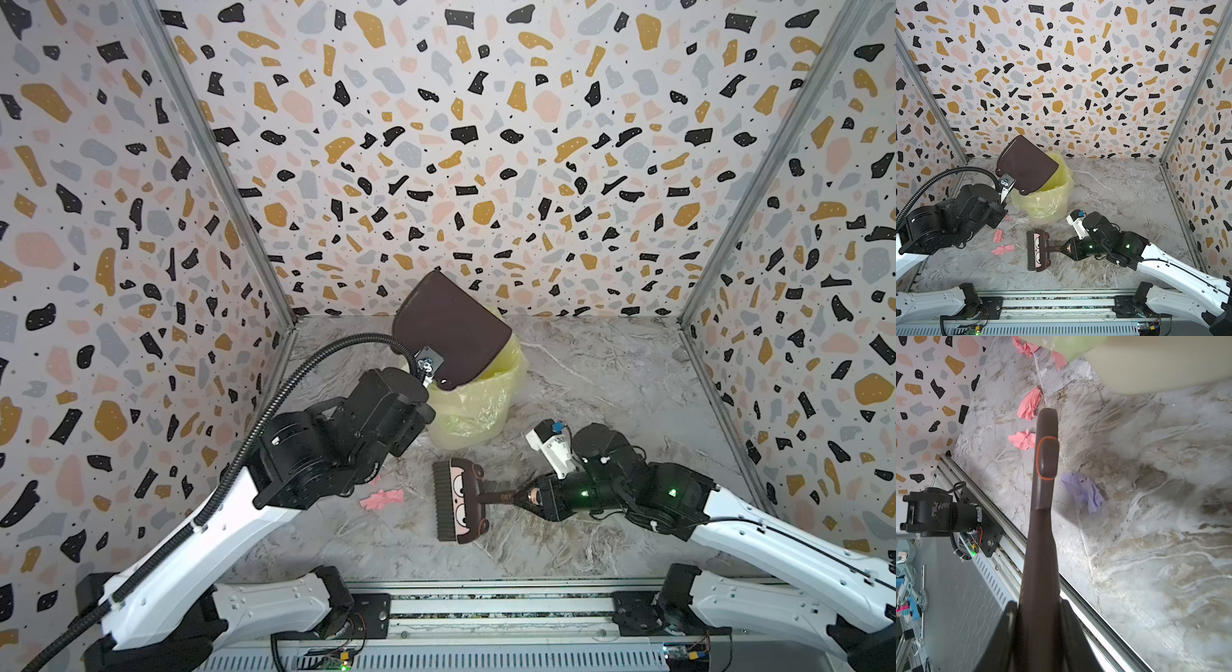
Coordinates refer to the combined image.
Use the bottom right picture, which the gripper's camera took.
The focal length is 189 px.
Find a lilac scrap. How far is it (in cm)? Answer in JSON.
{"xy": [1084, 491], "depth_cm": 29.4}
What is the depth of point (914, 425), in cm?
56.4
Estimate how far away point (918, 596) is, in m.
0.59
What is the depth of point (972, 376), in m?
0.60
